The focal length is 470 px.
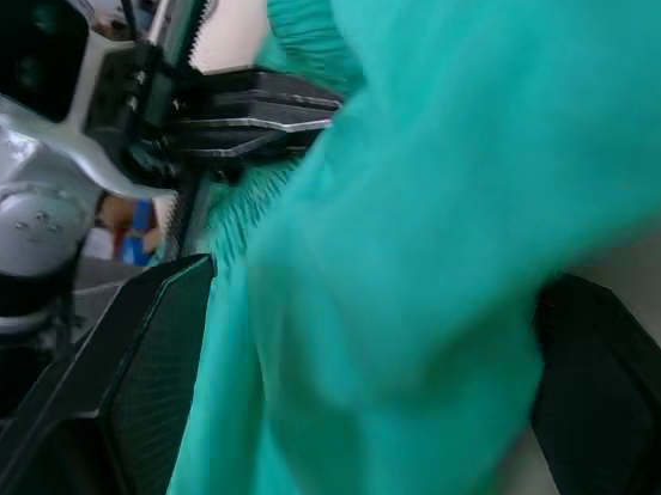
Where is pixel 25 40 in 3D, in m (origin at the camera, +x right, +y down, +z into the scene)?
(-0.087, -0.060, 0.132)

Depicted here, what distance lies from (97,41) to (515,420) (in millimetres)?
167

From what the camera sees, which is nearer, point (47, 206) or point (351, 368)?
point (351, 368)

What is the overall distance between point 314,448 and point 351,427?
12mm

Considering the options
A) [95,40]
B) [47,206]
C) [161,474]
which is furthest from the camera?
[47,206]

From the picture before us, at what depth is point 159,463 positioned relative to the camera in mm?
70

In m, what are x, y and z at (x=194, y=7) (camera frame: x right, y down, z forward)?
(-0.050, -0.088, 0.170)

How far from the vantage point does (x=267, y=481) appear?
100mm

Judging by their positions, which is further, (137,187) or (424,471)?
(137,187)

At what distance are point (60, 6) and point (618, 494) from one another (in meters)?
0.182

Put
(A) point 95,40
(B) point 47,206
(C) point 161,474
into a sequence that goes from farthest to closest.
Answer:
(B) point 47,206
(A) point 95,40
(C) point 161,474

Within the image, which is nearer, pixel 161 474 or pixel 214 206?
pixel 161 474

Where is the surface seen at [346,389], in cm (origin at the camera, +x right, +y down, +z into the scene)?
(0.3, 2.4, 8.1)

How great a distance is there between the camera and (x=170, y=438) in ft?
0.245

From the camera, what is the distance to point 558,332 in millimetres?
73

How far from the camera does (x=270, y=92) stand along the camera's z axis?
0.149 meters

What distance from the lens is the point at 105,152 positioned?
0.534 ft

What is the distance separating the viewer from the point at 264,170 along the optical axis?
0.158 m

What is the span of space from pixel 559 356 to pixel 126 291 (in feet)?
0.224

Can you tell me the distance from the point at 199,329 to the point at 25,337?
24.7cm

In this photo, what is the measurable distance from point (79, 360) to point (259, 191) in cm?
10.0

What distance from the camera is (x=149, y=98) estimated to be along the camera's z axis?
156 millimetres

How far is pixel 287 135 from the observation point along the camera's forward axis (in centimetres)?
14.1
